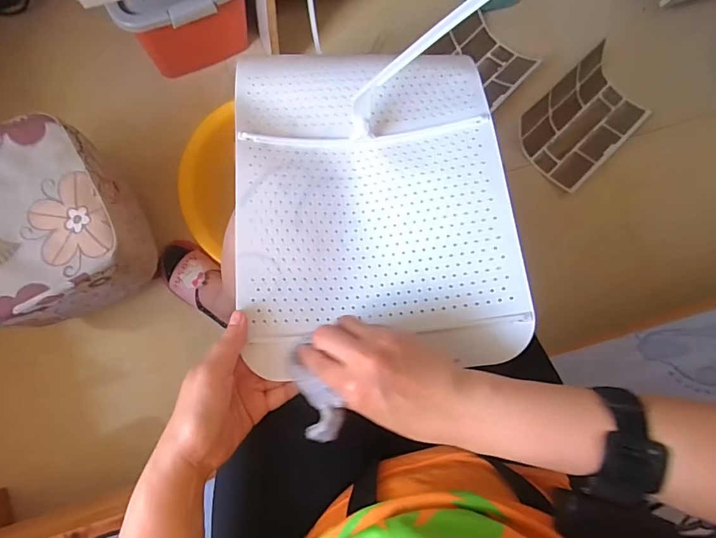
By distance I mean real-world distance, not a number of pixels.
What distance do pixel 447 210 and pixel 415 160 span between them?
65 millimetres

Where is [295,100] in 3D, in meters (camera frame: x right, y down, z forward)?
(-0.069, -0.185, 0.478)

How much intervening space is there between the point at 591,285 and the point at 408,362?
2.872 feet

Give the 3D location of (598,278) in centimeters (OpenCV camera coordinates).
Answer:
(54.9, 2.2, 102.3)

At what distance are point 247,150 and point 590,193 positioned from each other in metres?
0.854

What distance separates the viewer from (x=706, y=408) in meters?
0.290

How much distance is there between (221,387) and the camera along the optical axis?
0.343 meters

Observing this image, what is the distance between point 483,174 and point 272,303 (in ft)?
0.784

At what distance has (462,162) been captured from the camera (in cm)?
44.2

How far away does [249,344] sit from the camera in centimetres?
38.1

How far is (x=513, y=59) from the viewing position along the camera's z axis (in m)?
1.042

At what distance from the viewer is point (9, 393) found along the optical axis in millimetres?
872

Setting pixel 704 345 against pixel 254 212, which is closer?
pixel 254 212

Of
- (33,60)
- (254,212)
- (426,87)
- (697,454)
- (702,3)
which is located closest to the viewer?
(697,454)

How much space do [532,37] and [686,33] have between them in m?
0.477

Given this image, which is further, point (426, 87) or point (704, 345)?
point (704, 345)

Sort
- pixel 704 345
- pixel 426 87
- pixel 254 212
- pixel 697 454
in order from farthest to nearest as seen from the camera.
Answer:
pixel 704 345, pixel 426 87, pixel 254 212, pixel 697 454

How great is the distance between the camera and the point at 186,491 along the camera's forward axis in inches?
12.71

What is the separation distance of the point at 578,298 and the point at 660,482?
842mm

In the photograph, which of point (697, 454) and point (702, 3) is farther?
point (702, 3)

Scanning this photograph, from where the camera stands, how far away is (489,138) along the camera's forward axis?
441mm

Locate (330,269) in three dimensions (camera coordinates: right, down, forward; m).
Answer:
(-0.028, 0.001, 0.433)

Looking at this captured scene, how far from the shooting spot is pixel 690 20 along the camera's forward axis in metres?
1.198
